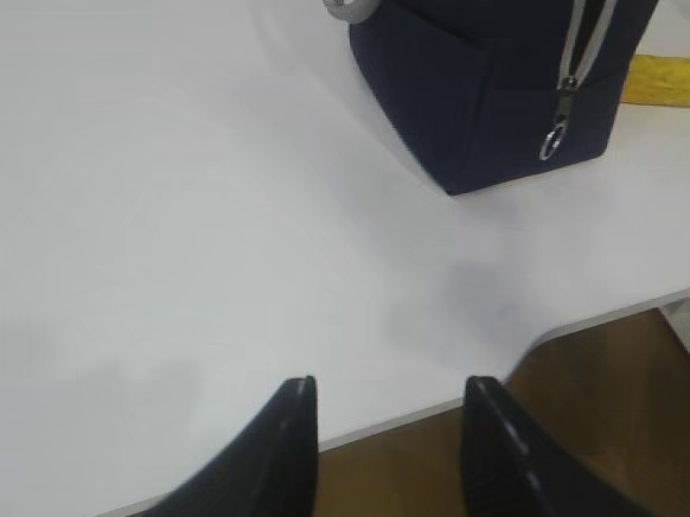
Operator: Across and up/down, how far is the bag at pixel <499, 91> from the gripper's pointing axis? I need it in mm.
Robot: 74 mm to the right, 41 mm up.
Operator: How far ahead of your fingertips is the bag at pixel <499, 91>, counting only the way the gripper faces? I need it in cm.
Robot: 29 cm.
